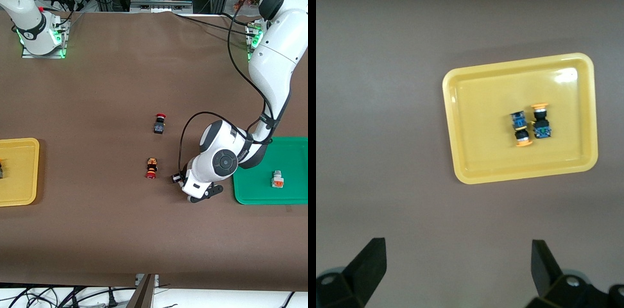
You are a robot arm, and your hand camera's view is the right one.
> The yellow tray at (482,128): lateral and vertical shift needed to align the TCP?
A: right 27 mm and up 72 mm
B: right 27 mm and down 72 mm
C: left 27 mm and up 72 mm
D: left 27 mm and down 72 mm
A: right 27 mm and up 72 mm
> Does the TCP fall short of the yellow tray at (482,128) after 300 mm along its heading?
A: Yes
B: No
A: Yes
